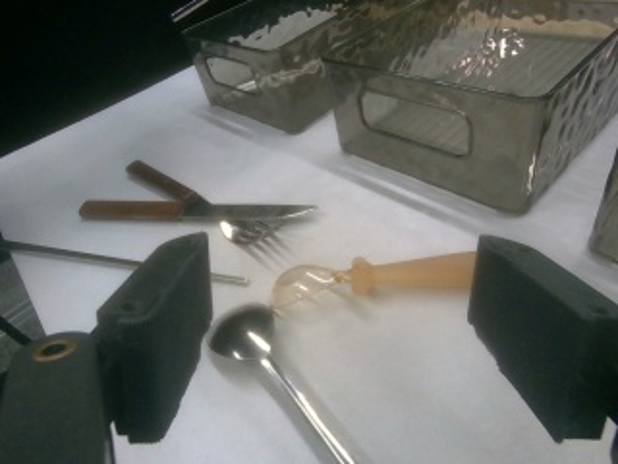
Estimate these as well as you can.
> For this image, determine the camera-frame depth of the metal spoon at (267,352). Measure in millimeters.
~210 millimetres
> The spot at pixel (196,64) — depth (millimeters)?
~429 millimetres
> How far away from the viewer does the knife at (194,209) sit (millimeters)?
~312 millimetres
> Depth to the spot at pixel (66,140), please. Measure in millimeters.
~468 millimetres
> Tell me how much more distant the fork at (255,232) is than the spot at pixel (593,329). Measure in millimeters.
~220 millimetres
